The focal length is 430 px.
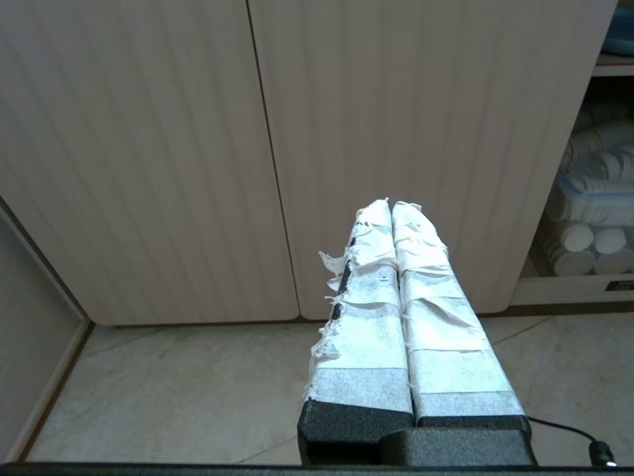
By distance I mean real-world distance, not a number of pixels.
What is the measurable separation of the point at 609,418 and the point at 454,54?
2.238 ft

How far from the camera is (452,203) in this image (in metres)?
0.660

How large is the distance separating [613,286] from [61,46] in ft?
3.251

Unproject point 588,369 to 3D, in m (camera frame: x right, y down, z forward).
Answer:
(0.529, 0.256, 0.783)

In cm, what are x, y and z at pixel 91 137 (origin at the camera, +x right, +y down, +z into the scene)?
(-30.2, -13.6, 60.6)

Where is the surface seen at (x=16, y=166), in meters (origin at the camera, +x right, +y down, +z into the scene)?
(-0.425, -0.102, 0.647)

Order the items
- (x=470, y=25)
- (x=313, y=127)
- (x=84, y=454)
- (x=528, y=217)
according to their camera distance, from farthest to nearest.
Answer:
1. (x=84, y=454)
2. (x=528, y=217)
3. (x=313, y=127)
4. (x=470, y=25)

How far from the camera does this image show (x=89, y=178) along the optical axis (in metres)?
0.653

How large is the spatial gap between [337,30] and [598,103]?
793 millimetres

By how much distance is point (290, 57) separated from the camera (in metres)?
0.517

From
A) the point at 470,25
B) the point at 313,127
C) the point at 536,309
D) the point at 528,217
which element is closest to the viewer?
the point at 470,25

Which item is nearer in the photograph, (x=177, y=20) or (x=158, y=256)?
(x=177, y=20)

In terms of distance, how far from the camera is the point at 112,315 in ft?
2.890

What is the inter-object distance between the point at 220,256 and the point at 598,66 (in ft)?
2.216

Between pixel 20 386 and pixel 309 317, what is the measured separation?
1.676 ft

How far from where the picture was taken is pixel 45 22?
0.507m

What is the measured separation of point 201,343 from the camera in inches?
35.71

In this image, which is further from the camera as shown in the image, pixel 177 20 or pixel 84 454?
pixel 84 454

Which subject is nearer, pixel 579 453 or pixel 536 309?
pixel 579 453

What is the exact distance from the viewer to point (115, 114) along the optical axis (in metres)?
0.580

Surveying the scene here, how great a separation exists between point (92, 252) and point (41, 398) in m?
0.295

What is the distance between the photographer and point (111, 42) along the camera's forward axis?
517 millimetres

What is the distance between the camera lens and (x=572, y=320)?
865 millimetres
